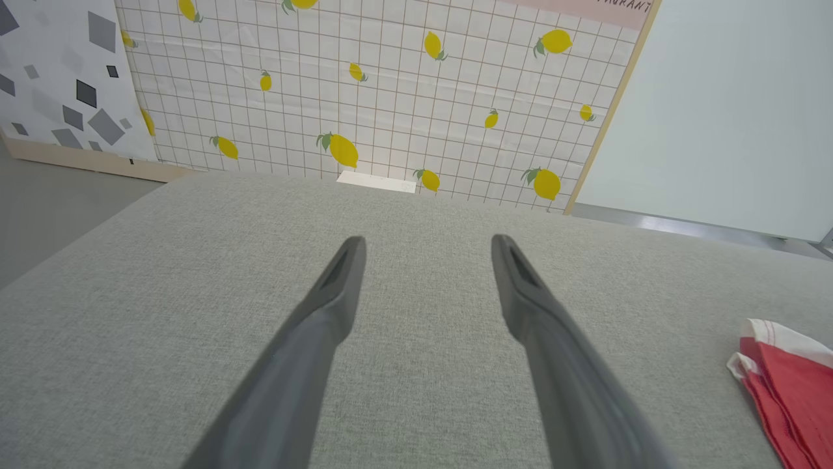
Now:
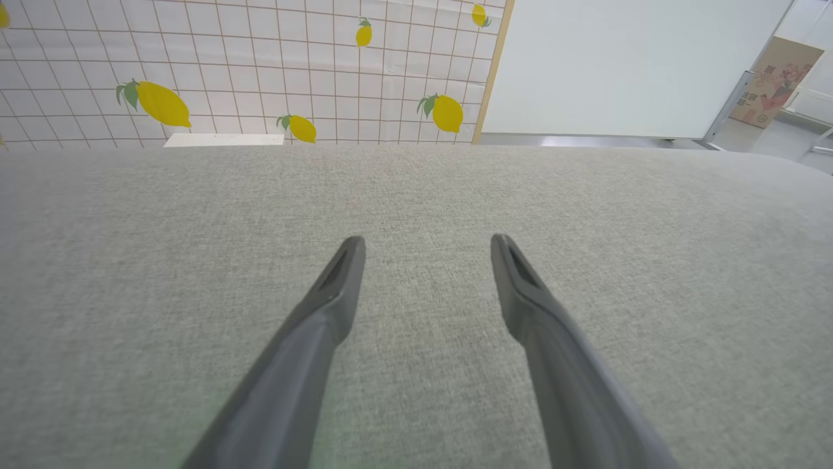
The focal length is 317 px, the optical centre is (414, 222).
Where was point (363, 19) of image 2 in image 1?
[493, 110]
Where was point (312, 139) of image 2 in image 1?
[435, 189]
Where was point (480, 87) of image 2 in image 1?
[579, 166]
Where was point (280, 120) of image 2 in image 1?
[416, 172]
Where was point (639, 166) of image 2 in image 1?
[688, 249]
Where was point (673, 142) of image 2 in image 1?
[785, 241]
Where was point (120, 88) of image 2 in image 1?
[320, 136]
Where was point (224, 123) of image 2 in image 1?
[378, 168]
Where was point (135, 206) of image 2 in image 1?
[404, 220]
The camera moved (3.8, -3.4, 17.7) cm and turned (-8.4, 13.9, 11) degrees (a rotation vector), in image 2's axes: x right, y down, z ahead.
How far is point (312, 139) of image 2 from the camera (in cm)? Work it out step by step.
In image 1: (435, 189)
Lens distortion: small
With the camera's turn undone = (435, 189) rotated by (8.4, -13.9, -11) degrees = (346, 144)
Shift in x = 346 - 312 = 34 px
Pixels from centre = 346 - 414 = -68 px
Depth = (focal length * move right - pixels from centre * move ahead) / shift = (317 * 3.8 - (-68) * 17.7) / 34 = (1204.6 - (-1203.6)) / 34 = 2408.2 / 34 = 70.8 cm
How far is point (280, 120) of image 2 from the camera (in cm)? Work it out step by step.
In image 1: (416, 172)
Lens distortion: small
With the camera's turn undone = (416, 172) rotated by (8.4, -13.9, -11) degrees = (322, 129)
Shift in x = 322 - 280 = 42 px
Pixels from centre = 322 - 414 = -92 px
Depth = (focal length * move right - pixels from centre * move ahead) / shift = (317 * 3.8 - (-92) * 17.7) / 42 = (1204.6 - (-1628.4)) / 42 = 2833 / 42 = 67.5 cm
